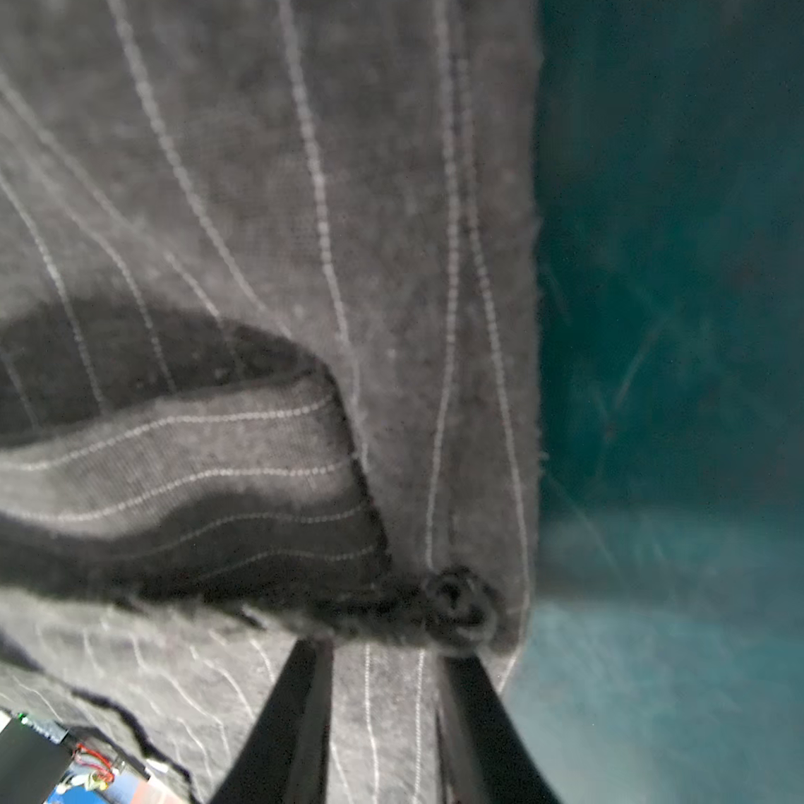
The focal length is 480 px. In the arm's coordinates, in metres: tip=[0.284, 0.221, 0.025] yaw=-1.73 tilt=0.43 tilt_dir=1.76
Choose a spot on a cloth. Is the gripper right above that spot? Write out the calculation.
Cloth: pixel (168, 346)
Spot straight below the gripper: (362, 640)
Offset right in the image: about -0.034 m
Offset up in the image: about 0.055 m
Image right, in the arm's axes = (cos(yaw), sin(yaw)) = (cos(-1.73), sin(-1.73)) = (-0.159, -0.987)
Image up, in the arm's axes = (-sin(yaw), cos(yaw)) = (0.987, -0.159)
Move = offset right * image right + offset up * image up = -0.034 * (-0.159, -0.987) + 0.055 * (0.987, -0.159) = (0.060, 0.025) m
Target = tip + move = (0.284, 0.221) + (0.060, 0.025) = (0.344, 0.246) m
Length of the move = sqrt(0.060^2 + 0.025^2) = 0.065 m
Lined up (within 0.02 m)? 0.065 >= 0.02, so no
